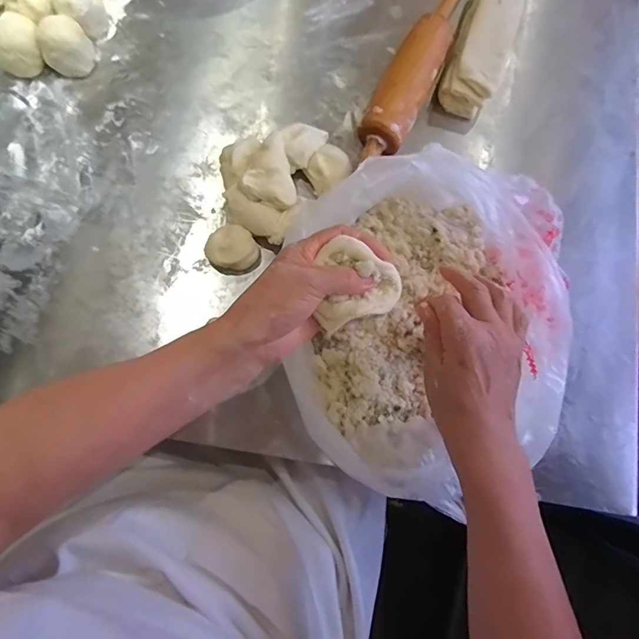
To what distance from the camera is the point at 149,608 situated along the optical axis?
0.328 metres

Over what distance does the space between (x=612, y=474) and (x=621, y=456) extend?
0.021 metres

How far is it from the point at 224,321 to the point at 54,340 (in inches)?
9.24

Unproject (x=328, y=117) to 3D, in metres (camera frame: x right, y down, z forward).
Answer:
(0.011, -0.244, 0.550)

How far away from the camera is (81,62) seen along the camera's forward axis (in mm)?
531

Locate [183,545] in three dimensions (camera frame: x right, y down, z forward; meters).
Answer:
(-0.118, 0.197, 0.398)

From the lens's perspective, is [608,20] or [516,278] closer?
[516,278]

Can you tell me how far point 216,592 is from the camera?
0.379m

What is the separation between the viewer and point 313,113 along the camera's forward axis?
1.799 ft

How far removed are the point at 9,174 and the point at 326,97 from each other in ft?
1.239

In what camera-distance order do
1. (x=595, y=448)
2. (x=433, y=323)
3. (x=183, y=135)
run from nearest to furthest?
1. (x=433, y=323)
2. (x=595, y=448)
3. (x=183, y=135)

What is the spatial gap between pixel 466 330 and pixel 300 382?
6.43 inches

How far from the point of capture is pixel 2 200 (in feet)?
1.668

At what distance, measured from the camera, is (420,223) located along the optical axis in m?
0.508

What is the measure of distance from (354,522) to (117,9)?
67.8cm

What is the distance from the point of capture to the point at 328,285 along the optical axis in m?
0.360

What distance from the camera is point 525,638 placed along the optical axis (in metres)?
0.296

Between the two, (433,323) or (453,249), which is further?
(453,249)

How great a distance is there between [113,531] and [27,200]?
367 mm

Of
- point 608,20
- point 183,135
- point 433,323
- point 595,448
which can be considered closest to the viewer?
point 433,323

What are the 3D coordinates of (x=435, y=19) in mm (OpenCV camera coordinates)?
(135, -349, 530)

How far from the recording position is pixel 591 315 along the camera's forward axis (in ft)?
1.669

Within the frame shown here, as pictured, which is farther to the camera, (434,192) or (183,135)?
(183,135)
